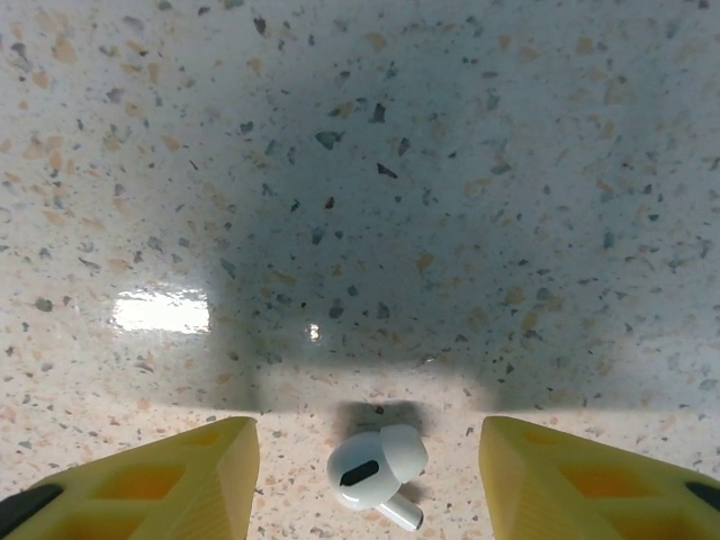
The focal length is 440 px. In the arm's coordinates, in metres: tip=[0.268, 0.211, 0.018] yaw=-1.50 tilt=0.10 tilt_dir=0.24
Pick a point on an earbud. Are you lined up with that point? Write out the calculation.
Earbud: pixel (368, 467)
Where the gripper would land: (368, 411)
Offset right in the image ≈ -0.001 m
Offset up in the image ≈ -0.008 m
Image right, in the arm's axes = (cos(yaw), sin(yaw)) = (cos(-1.50), sin(-1.50)) = (0.071, -0.997)
Image up, in the arm's axes = (-sin(yaw), cos(yaw)) = (0.997, 0.071)
Move = offset right × image right + offset up × image up = -0.001 × (0.071, -0.997) + (-0.008) × (0.997, 0.071) = (-0.008, 0.000) m
Goal = tip + move = (0.268, 0.211) + (-0.008, 0.000) = (0.260, 0.211) m
Length of the move = √((-0.008)² + 0.000²) = 0.008 m
Lined up (within 0.02 m)? 0.008 < 0.02, so yes
